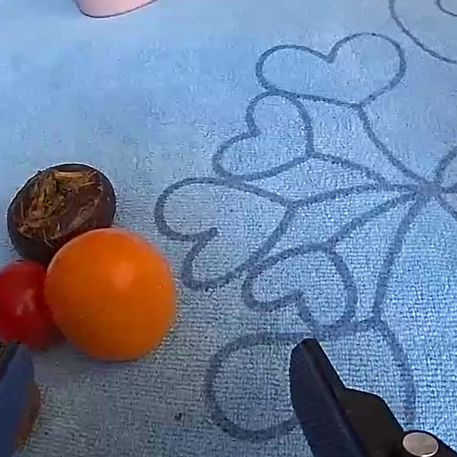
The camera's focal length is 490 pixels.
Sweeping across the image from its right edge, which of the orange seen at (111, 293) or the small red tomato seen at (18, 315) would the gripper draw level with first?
the orange
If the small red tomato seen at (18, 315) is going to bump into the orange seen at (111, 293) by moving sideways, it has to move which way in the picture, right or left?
right
